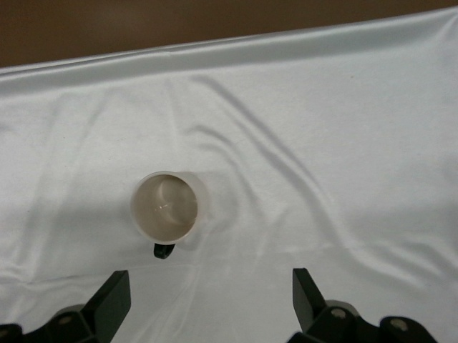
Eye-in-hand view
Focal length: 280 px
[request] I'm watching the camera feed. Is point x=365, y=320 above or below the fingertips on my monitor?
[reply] In the 2D image, point x=365, y=320 is below the fingertips.
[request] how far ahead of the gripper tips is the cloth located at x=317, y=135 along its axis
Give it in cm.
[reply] Approximately 26.2 centimeters.
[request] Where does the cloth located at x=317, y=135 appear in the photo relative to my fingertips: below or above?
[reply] The cloth located at x=317, y=135 appears above the fingertips in the photo.
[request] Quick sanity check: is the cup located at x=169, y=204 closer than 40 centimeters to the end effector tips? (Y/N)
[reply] Y.
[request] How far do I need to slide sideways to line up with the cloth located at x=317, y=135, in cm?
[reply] Should be 14.4 centimeters to the right.
